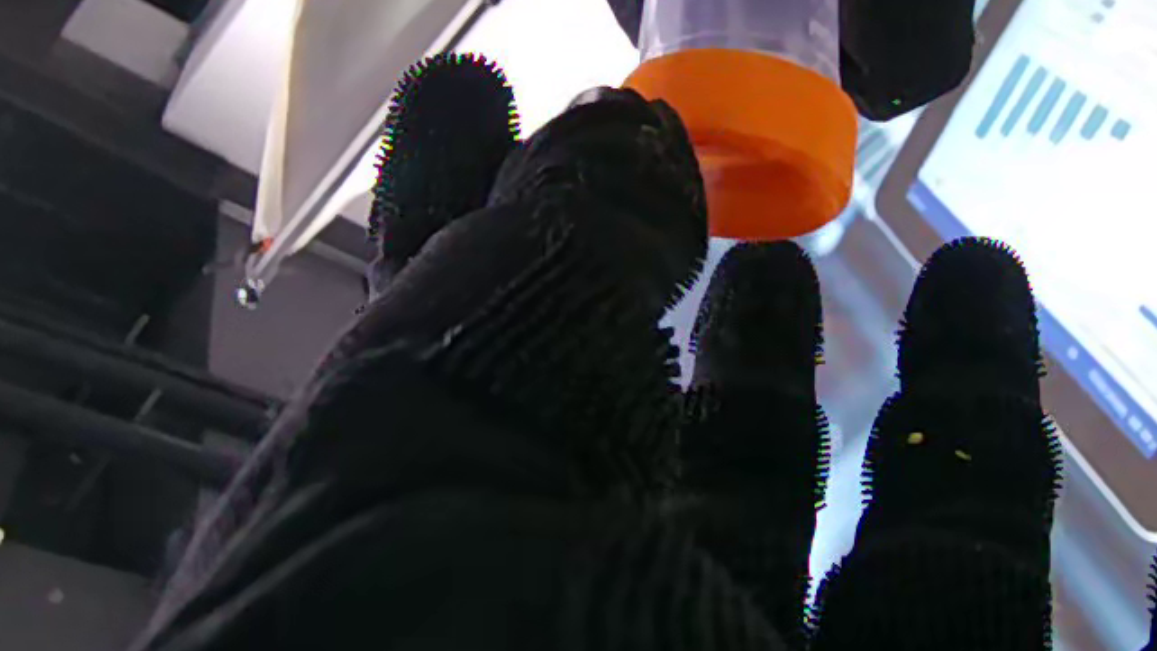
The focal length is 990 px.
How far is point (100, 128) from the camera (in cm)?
336.6
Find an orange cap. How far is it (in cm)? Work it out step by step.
Position in the image: (765, 110)
Opposite edges: (713, 48), (816, 228)
Size in pixels = sqrt((816 - 713)**2 + (228 - 48)**2) = 207 px
Physical size ~ 3.1 cm
Depth = focal length * physical size / size in pixels = 990 * 3.1 / 207 = 14.8 cm
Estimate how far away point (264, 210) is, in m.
1.691
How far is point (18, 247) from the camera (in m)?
3.474
